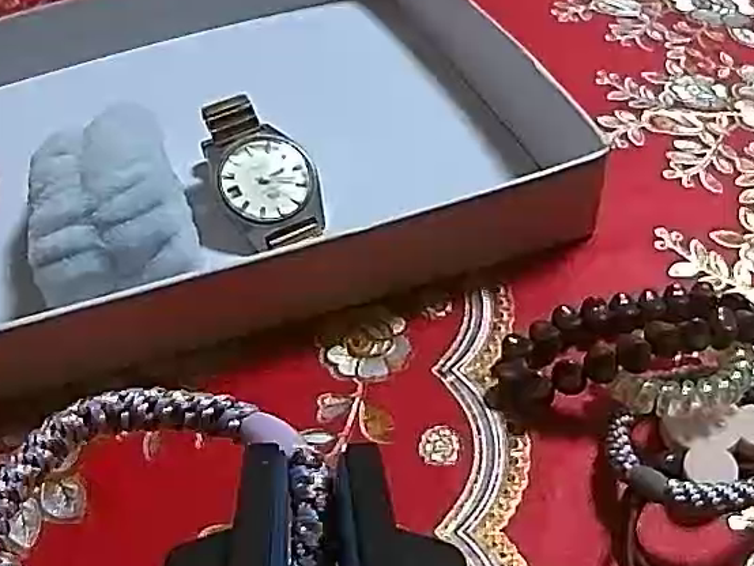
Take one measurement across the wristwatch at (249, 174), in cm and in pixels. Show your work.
Actual size: about 3.5 cm
Opposite edges: (209, 188), (306, 156)
Apparent size = sqrt((306 - 209)^2 + (188 - 156)^2) = 102 px
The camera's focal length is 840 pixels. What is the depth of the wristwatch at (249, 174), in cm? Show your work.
Distance = focal length * actual size / apparent size = 840 * 3.5 / 102 = 28.8 cm
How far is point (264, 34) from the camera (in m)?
0.399
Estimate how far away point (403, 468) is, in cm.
21.6
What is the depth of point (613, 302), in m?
0.238
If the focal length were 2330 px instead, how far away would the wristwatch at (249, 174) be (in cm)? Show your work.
Distance = focal length * actual size / apparent size = 2330 * 3.5 / 102 = 80.0 cm
